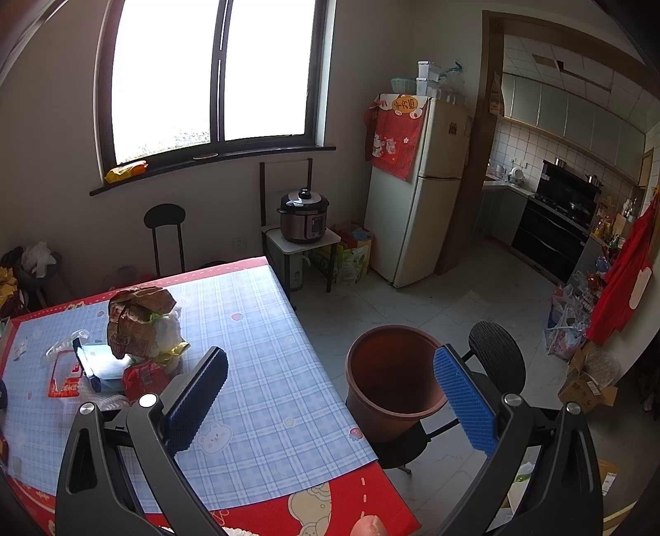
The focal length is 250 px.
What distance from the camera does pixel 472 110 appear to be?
1283mm

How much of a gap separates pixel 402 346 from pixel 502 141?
11.940 ft

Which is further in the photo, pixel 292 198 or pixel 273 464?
pixel 292 198

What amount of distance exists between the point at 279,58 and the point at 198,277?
1.479 m

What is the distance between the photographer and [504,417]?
0.061 m

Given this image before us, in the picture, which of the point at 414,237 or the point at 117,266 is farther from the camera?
the point at 414,237

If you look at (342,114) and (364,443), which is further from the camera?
(342,114)

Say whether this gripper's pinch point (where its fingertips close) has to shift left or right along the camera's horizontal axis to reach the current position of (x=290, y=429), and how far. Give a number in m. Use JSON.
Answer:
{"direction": "left", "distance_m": 0.066}

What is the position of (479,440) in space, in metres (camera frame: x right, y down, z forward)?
(0.054, 0.060, 0.064)

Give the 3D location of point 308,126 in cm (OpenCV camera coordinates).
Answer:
(-14.1, -104.9, 158.1)

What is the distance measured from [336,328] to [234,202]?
0.994m

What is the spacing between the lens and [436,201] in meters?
1.541

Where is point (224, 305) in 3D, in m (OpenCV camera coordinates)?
(-0.262, 0.079, 0.596)

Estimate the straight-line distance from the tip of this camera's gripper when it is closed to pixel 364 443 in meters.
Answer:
0.336

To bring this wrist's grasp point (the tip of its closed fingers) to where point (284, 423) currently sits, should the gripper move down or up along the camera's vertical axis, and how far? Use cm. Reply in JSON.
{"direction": "down", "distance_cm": 21.8}

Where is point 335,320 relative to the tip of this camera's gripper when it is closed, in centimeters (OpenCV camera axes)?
(4.5, 25.3, 144.3)

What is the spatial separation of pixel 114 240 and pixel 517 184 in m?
4.066

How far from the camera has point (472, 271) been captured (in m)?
2.179

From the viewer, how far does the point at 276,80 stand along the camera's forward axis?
1.260m

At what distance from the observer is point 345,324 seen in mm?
1550

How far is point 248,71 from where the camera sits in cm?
112.1

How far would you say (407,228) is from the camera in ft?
5.199

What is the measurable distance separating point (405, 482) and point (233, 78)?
227.5 cm

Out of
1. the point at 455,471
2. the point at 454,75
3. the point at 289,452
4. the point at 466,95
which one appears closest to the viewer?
the point at 289,452

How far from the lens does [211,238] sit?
4.842 ft

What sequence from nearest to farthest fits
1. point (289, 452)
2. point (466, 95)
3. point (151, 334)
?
point (289, 452) → point (151, 334) → point (466, 95)

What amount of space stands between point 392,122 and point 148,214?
1.533 m
